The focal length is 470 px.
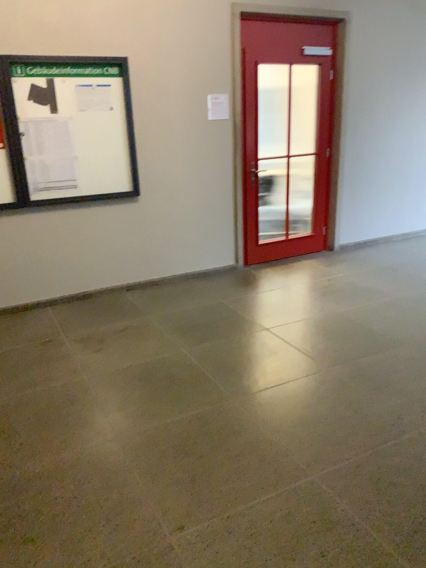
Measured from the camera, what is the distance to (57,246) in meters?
4.05

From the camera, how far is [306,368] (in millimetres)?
2949

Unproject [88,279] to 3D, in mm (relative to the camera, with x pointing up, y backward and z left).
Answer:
(-16, -4254, 1113)

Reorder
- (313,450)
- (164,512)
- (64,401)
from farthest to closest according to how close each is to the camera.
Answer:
(64,401) > (313,450) > (164,512)

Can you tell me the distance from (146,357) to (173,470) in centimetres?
113

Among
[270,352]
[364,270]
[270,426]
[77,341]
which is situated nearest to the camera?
[270,426]

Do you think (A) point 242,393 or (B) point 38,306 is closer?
(A) point 242,393

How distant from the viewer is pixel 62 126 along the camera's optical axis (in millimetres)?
3803

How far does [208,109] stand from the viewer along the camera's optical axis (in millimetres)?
4340

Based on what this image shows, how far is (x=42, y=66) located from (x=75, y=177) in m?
0.86

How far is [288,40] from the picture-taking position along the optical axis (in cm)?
457

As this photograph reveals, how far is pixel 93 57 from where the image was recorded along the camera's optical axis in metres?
3.76

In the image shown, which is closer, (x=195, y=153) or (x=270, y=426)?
(x=270, y=426)

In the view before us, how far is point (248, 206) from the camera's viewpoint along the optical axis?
4.79m

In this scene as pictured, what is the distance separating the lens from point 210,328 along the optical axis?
3.56m

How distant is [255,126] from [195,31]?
1032 millimetres

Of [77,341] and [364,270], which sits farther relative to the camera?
[364,270]

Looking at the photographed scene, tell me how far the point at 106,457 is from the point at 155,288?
7.61ft

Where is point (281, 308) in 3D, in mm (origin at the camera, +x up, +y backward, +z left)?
(-252, -3875, -573)

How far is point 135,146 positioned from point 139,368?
205cm

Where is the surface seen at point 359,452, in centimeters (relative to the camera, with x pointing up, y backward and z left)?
(-81, -219, -68)

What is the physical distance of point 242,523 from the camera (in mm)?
1826

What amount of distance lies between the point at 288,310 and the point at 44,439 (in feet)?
7.03
